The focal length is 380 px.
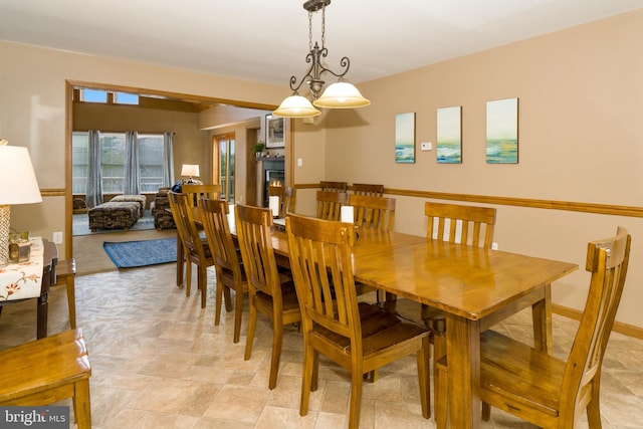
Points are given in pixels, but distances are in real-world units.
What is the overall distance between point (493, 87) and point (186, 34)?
2.83 meters

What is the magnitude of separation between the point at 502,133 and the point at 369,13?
5.52 feet

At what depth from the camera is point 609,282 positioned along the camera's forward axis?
113cm

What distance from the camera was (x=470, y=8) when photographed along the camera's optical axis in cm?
273

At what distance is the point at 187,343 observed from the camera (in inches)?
104

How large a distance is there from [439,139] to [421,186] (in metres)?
0.56

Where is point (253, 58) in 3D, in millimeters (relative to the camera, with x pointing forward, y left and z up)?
(3957, 705, 1619)

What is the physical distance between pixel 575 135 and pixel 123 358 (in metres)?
3.71

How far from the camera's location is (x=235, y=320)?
2.57m

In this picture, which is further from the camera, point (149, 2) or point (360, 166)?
point (360, 166)

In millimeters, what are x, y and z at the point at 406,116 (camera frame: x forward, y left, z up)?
(4410, -984, 1141)

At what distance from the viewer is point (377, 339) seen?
5.51 ft

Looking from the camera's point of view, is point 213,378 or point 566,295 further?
point 566,295

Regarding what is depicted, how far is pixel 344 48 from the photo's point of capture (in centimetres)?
362

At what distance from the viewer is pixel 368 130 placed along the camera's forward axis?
4938 millimetres

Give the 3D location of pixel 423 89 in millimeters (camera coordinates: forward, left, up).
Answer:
(4230, -1134, 1385)

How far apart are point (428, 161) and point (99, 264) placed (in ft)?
13.5

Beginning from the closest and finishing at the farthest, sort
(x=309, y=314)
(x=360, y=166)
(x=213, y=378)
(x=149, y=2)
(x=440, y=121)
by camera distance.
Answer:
(x=309, y=314) → (x=213, y=378) → (x=149, y=2) → (x=440, y=121) → (x=360, y=166)

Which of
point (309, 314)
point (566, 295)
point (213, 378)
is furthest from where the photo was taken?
point (566, 295)

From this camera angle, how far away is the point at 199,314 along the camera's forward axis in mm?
3139

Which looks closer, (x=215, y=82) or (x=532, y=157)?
(x=532, y=157)

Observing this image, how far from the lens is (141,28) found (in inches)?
124

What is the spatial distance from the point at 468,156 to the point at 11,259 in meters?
3.68
